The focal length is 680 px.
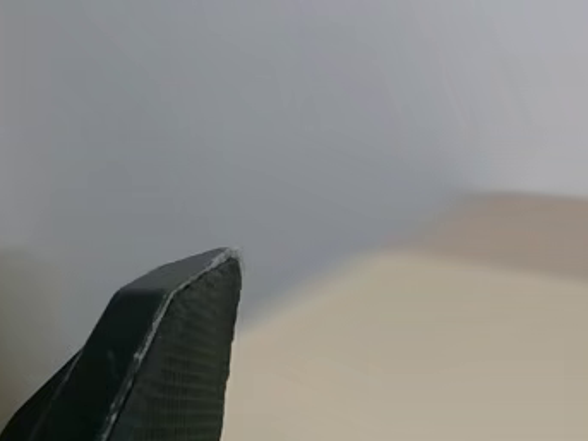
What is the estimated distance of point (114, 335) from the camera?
7.1 centimetres

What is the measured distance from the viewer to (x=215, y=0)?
79.6cm

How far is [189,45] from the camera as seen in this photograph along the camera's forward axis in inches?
32.88

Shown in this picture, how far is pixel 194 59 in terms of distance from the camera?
83.7 centimetres

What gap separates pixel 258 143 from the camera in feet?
2.70

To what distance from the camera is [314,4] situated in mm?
737

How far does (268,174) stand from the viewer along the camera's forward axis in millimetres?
828

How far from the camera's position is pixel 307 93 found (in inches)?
30.23

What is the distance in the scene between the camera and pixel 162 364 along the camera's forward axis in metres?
0.07
